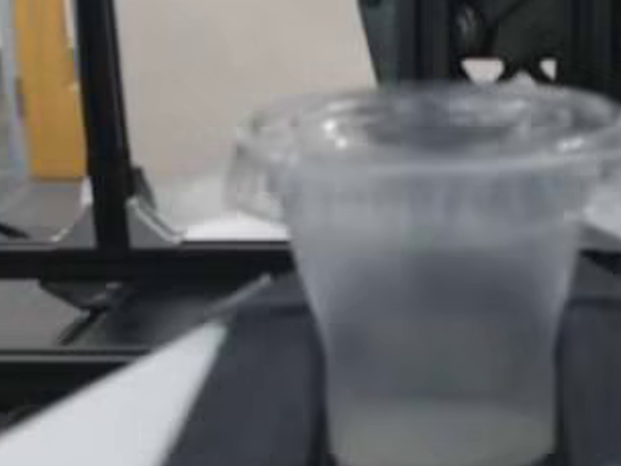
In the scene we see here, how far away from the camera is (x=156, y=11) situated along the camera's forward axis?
3.068ft

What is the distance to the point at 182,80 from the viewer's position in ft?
3.125

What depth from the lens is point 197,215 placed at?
3.219 feet

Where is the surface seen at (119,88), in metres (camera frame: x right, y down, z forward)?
(-0.133, -0.101, 0.937)

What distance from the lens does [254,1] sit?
3.068ft

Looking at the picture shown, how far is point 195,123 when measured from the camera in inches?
37.90

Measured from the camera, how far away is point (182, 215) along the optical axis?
98.0 cm

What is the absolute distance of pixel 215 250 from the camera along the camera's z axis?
0.909 metres

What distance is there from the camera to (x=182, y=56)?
0.946m

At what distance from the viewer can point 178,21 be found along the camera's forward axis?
938 millimetres
